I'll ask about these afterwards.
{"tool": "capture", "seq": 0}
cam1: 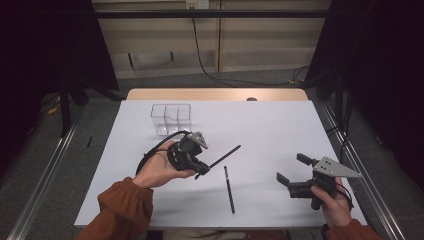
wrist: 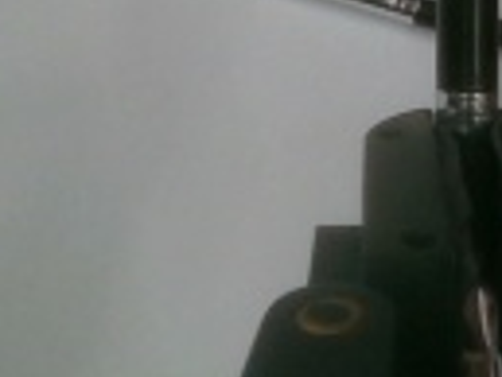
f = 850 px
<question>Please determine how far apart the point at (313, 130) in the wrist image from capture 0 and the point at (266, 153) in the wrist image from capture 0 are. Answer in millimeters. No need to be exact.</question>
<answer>approx 13mm</answer>
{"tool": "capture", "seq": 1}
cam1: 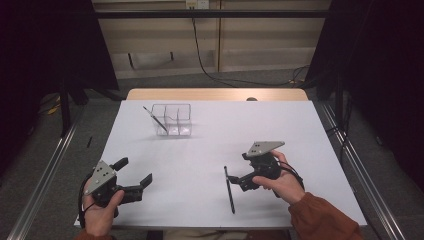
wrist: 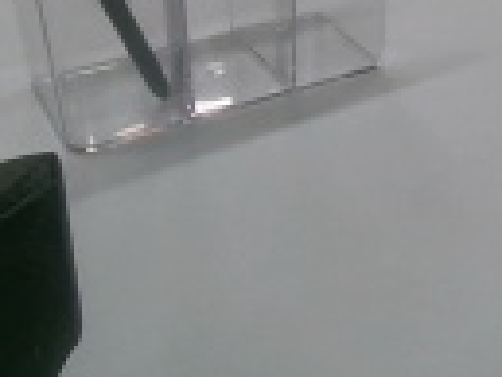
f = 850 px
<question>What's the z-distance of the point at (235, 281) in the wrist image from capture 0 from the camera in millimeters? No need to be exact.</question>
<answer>200mm, roughly.</answer>
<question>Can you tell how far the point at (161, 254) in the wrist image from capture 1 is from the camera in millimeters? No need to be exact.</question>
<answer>It's roughly 259mm from the lens.</answer>
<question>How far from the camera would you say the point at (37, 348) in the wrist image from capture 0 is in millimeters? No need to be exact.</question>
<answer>Estimated at 198mm.</answer>
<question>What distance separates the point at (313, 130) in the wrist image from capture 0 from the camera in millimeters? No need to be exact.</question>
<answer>Somewhere near 206mm.</answer>
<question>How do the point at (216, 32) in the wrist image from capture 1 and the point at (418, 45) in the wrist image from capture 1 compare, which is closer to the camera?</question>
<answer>The point at (216, 32) in the wrist image from capture 1 is in front.</answer>
